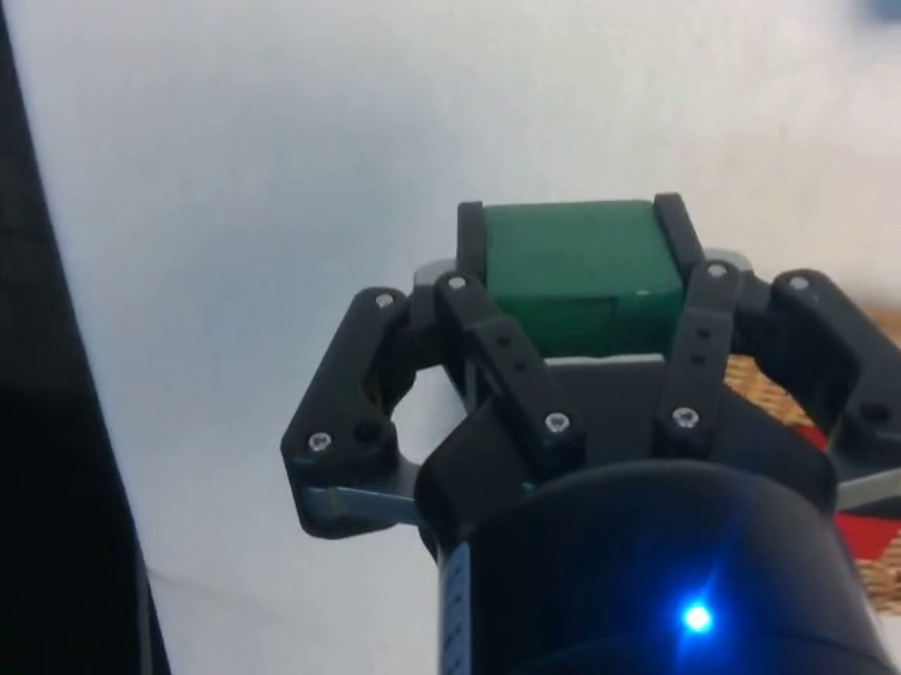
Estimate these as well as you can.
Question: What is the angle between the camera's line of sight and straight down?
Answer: 37°

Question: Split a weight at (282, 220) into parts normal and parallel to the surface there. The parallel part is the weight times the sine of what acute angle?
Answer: 0°

